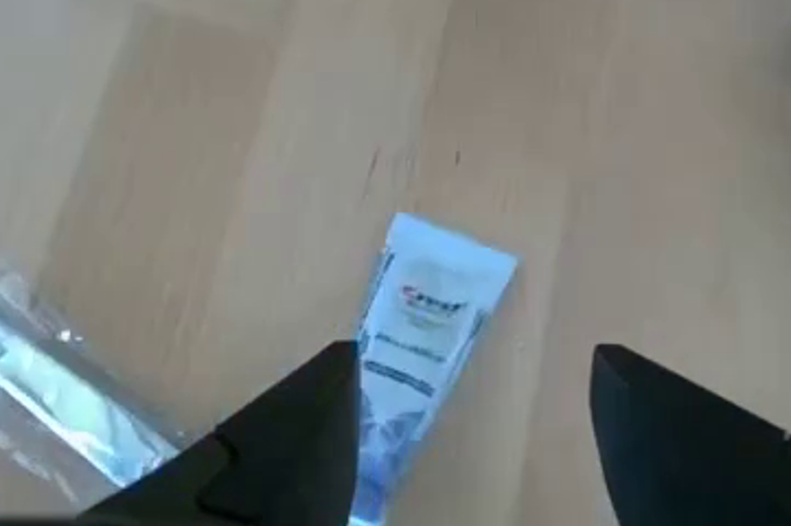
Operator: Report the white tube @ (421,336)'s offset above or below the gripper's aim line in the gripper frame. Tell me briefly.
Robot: It's 3.0 cm down in the gripper's frame.
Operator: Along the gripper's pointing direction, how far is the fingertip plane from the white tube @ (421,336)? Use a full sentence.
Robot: The gripper's remaining advance to be level with the white tube @ (421,336) is 7.1 cm.
